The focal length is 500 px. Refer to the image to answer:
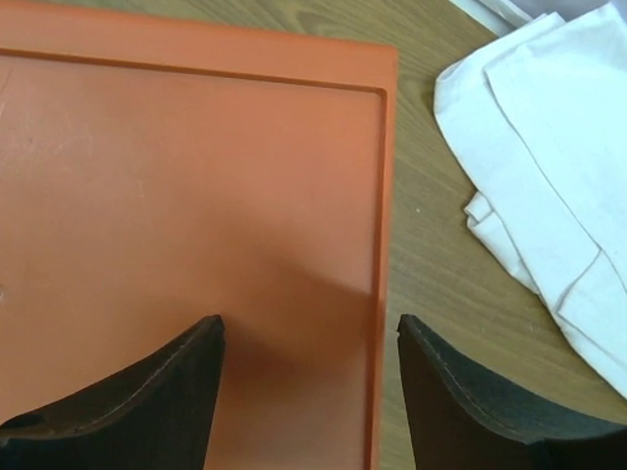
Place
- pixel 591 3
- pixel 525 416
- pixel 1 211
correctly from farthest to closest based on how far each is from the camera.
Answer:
pixel 591 3 → pixel 1 211 → pixel 525 416

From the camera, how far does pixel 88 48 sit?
0.140m

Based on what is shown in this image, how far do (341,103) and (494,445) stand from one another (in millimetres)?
117

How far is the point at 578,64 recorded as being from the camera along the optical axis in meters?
0.318

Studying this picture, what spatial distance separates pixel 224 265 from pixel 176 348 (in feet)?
0.132

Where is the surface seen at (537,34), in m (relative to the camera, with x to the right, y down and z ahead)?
(0.143, -0.128, 0.316)

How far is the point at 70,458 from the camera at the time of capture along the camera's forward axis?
0.061 metres

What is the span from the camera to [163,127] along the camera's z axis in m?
0.147

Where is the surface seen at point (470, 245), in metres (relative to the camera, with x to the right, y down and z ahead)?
(0.105, 0.007, 0.326)

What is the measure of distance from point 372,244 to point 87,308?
0.291 feet

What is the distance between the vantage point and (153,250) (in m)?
0.147

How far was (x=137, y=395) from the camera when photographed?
0.287ft

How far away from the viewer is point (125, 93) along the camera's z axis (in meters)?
0.144

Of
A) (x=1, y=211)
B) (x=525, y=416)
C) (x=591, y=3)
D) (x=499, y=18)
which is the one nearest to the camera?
(x=525, y=416)

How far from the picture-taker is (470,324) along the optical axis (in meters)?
0.328

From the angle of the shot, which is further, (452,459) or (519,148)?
(519,148)

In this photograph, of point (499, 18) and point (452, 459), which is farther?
point (499, 18)

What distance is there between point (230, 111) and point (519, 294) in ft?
0.857

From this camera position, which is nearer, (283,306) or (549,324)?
(283,306)

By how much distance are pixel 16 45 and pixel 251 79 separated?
2.49 inches

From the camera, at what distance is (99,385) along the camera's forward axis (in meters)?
0.094

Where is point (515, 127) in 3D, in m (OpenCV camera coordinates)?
(0.133, -0.070, 0.322)

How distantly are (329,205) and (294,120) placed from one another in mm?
28
